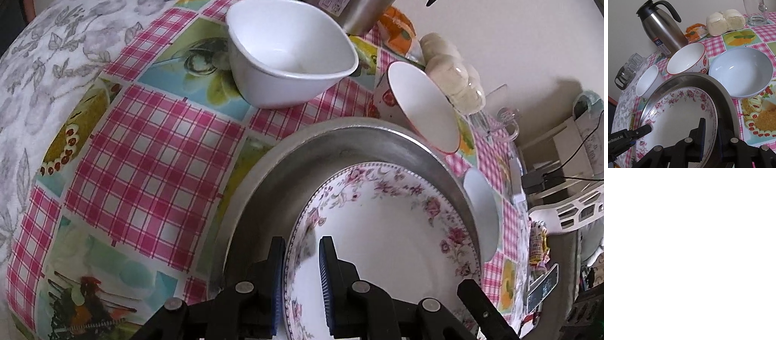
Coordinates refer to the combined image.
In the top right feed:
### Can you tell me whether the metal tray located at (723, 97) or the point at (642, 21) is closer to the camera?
The metal tray located at (723, 97)

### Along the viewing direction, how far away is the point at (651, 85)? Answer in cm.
26.4 cm

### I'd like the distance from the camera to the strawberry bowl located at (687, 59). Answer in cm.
29.7 cm

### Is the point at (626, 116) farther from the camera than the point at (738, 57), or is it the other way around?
The point at (626, 116)

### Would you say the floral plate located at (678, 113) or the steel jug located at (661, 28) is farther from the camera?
The steel jug

